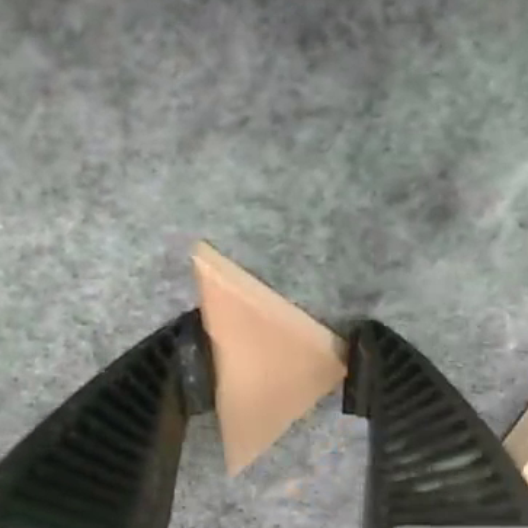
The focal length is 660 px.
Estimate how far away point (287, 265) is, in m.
0.122
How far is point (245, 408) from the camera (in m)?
0.126
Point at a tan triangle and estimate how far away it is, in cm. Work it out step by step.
Pixel: (275, 357)
Endpoints: (214, 358), (339, 339)
Span in pixels = √((339 - 214)² + (358 - 339)²) = 126 px
True span ≈ 2.4 cm
Distance = focal length × true span / span in pixels = 660 × 2.4 / 126 = 12.6 cm
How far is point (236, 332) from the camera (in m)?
0.119
